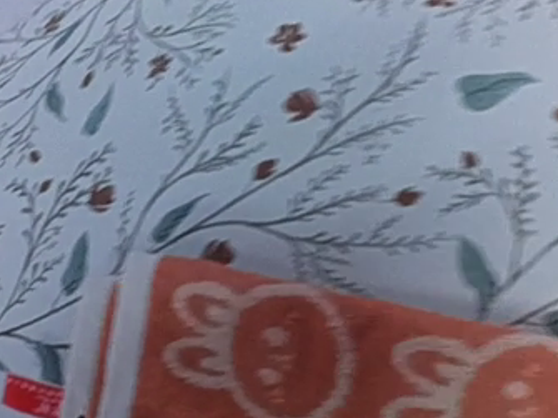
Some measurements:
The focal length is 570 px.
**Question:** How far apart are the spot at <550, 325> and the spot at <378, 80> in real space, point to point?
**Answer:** 121 mm

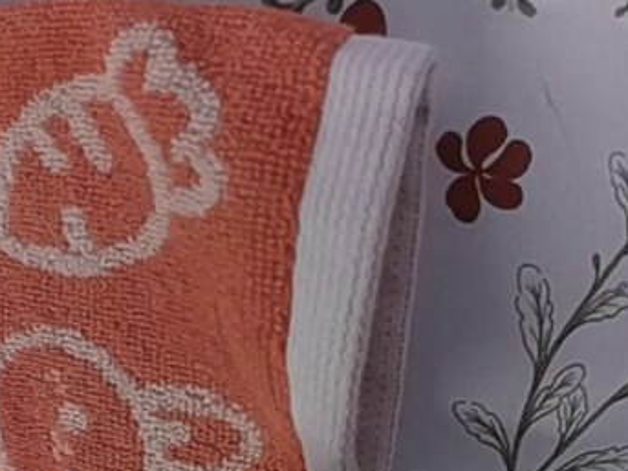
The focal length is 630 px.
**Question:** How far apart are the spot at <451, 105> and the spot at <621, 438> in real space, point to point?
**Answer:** 68 mm

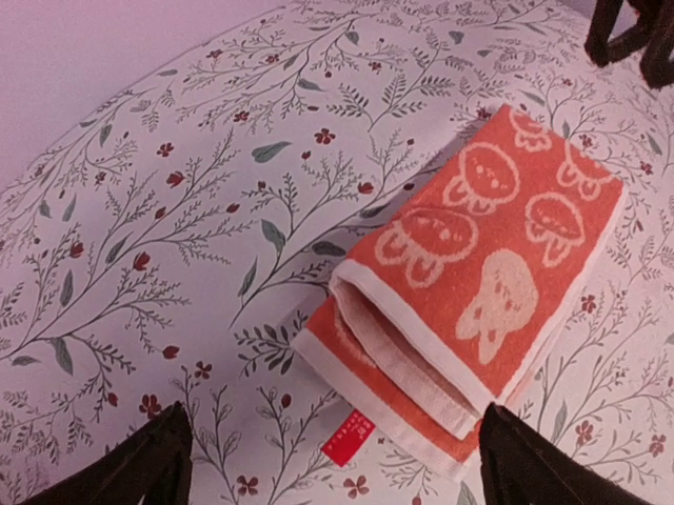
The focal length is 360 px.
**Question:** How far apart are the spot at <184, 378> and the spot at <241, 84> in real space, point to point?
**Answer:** 267 mm

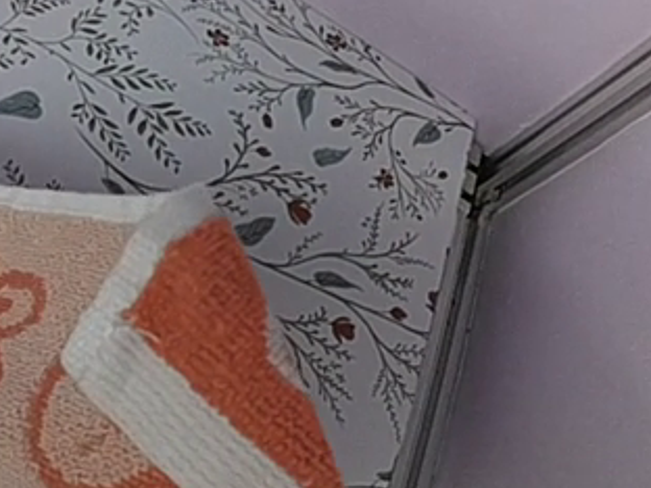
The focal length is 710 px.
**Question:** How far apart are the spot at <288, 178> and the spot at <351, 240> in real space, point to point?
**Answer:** 53 mm

